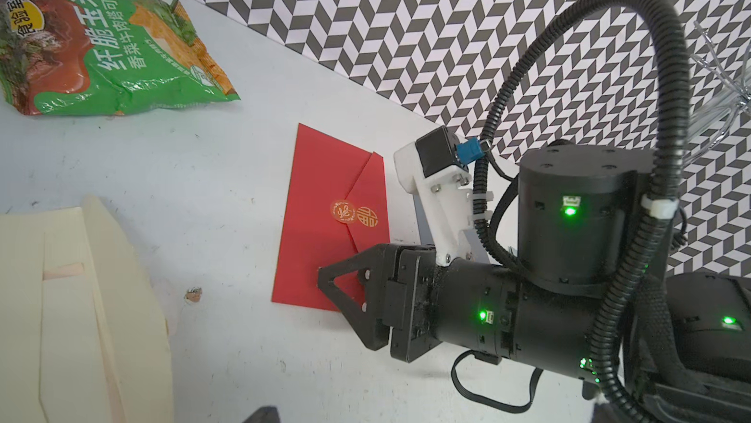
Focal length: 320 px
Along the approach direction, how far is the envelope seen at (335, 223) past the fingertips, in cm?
24.8

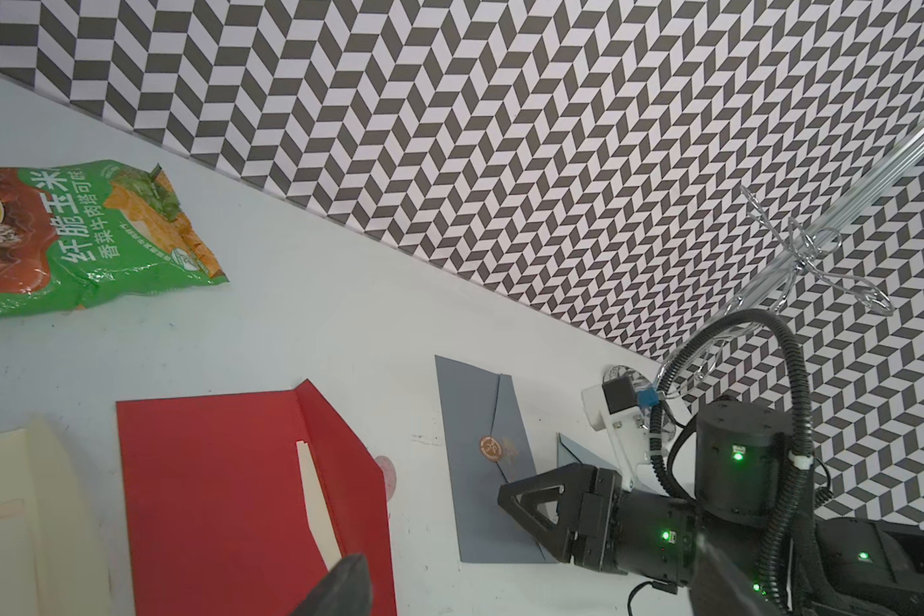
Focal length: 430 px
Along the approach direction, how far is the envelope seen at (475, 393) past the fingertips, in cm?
36.3

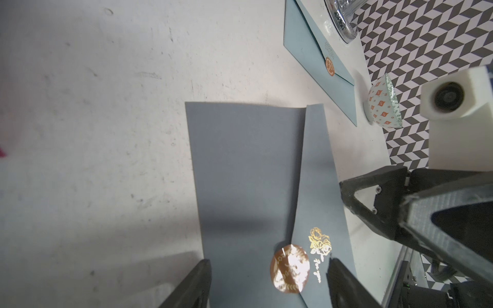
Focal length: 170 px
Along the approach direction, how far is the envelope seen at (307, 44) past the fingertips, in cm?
24.1

